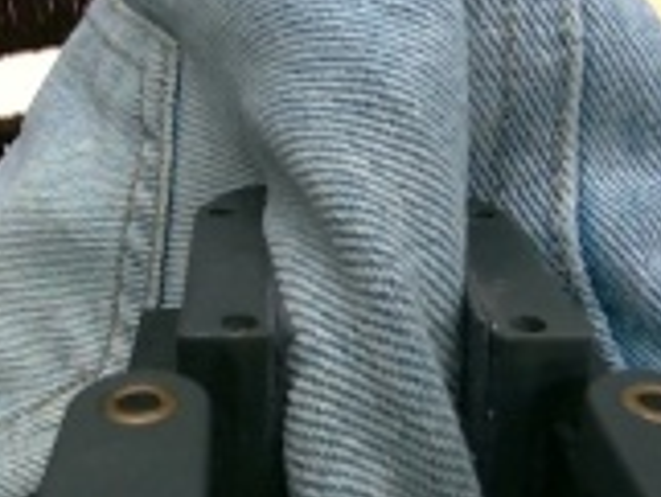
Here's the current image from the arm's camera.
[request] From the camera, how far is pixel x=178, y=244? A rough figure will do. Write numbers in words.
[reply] one hundred seven millimetres
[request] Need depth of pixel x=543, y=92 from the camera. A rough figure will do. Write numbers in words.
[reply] one hundred five millimetres
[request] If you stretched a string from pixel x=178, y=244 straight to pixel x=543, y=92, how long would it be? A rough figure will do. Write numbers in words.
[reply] forty-seven millimetres
